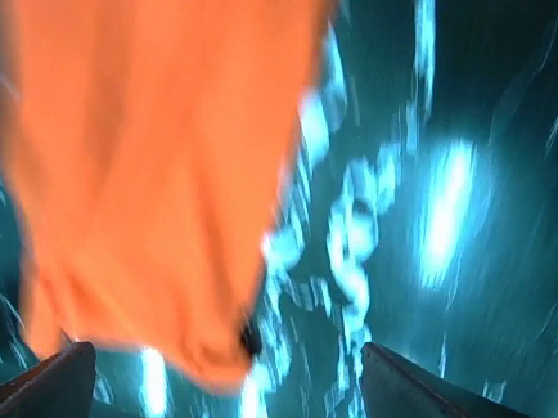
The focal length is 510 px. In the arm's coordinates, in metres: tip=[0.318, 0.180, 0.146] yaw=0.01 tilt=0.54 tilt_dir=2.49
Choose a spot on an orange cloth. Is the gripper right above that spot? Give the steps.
Orange cloth: at (149, 165)
Spot straight below the gripper: (338, 199)
Gap right in the picture ≈ -0.107 m
Gap up in the picture ≈ 0.005 m
Picture right, in the arm's axes = (cos(yaw), sin(yaw)) = (cos(0.01), sin(0.01)) = (1.000, 0.010)
Picture up, in the arm's axes = (-sin(yaw), cos(yaw)) = (-0.010, 1.000)
Move = gap right * picture right + gap up * picture up = -0.107 * (1.000, 0.010) + 0.005 * (-0.010, 1.000) = (-0.107, 0.004) m
Target = tip + move = (0.318, 0.180) + (-0.107, 0.004) = (0.211, 0.184) m
Length of the move = sqrt((-0.107)^2 + 0.004^2) = 0.107 m
Lined up (within 0.02 m)? 0.107 >= 0.02, so no
